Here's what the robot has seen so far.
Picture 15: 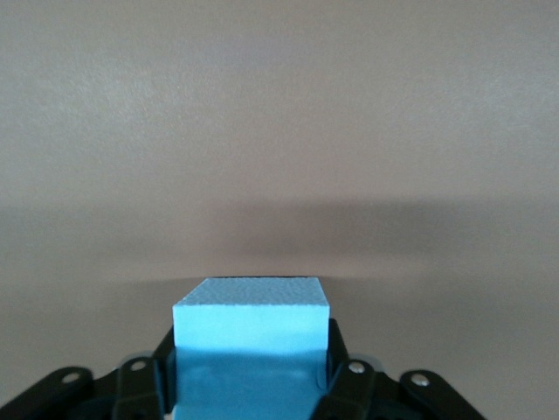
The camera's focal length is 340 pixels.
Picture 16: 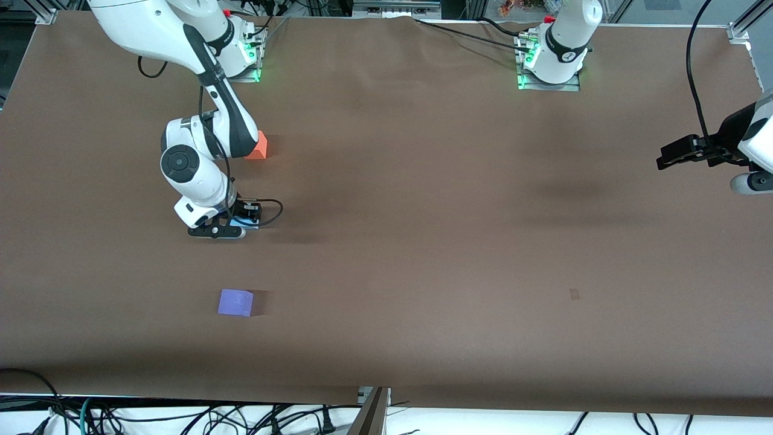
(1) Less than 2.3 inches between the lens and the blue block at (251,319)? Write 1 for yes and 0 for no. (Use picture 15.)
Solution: 0
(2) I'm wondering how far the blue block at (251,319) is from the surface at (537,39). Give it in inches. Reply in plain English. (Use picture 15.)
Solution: Measured point to point, the surface at (537,39) and the blue block at (251,319) are 7.8 inches apart.
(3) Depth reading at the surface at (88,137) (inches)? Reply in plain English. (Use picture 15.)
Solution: Looking through the camera, the surface at (88,137) is about 6.8 inches away.
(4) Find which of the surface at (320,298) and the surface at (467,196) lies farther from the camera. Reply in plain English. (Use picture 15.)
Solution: Of the surface at (320,298) and the surface at (467,196), the one sitting further away is the surface at (467,196).
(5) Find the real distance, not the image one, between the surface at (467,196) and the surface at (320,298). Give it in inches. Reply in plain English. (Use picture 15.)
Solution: As the crow flies, the surface at (467,196) to the surface at (320,298) is 4.1 inches.
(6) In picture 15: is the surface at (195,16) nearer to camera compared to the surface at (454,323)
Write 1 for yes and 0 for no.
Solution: 1
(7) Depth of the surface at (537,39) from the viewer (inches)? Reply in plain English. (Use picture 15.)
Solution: The surface at (537,39) sits 6.8 inches from the camera.
